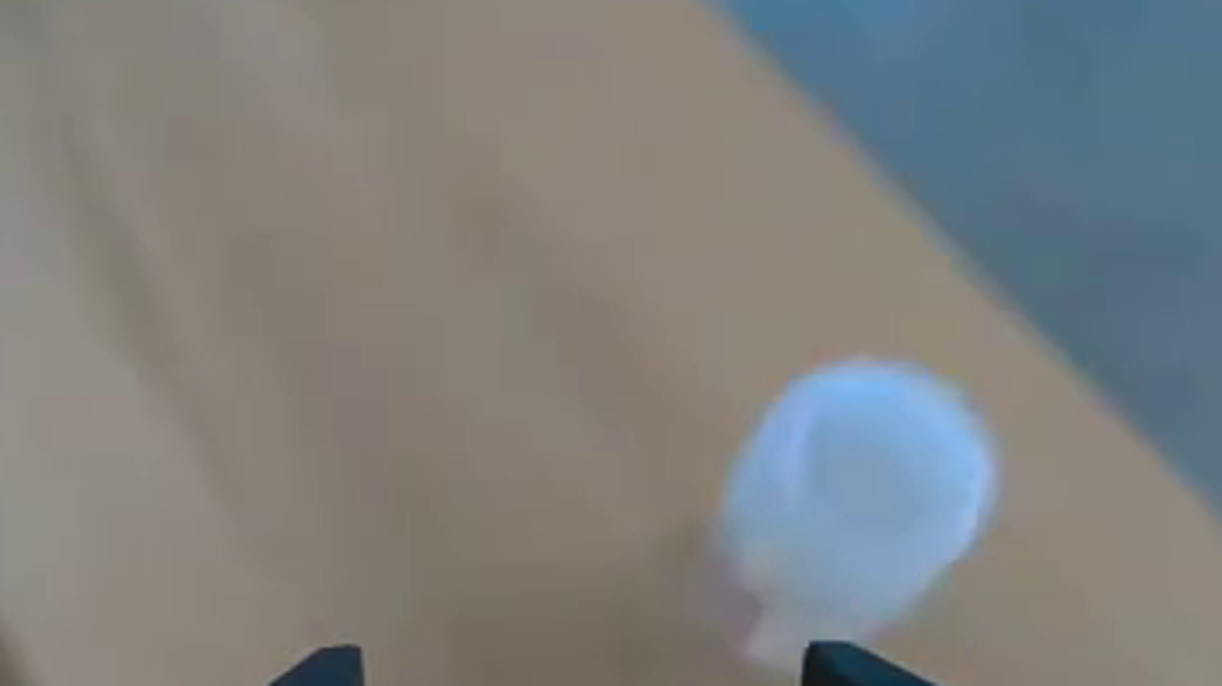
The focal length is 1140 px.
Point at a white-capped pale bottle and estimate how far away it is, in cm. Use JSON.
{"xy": [856, 502], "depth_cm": 15.2}
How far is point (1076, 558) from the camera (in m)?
0.210
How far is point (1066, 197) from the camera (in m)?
1.276
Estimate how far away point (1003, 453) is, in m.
0.217
